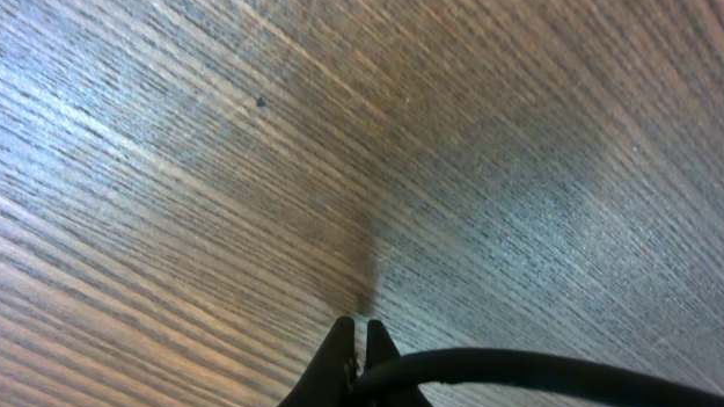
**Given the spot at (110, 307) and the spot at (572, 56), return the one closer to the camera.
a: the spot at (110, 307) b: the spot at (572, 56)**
b

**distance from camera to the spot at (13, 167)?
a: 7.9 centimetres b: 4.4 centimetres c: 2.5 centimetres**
a

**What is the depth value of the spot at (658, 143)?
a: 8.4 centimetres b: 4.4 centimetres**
a

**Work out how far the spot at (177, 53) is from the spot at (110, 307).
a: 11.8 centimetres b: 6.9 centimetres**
b

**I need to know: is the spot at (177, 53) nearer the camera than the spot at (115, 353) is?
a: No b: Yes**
b

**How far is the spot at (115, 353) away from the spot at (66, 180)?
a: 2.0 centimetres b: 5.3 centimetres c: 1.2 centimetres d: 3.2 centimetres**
b

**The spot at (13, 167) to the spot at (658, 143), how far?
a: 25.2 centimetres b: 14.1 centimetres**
b

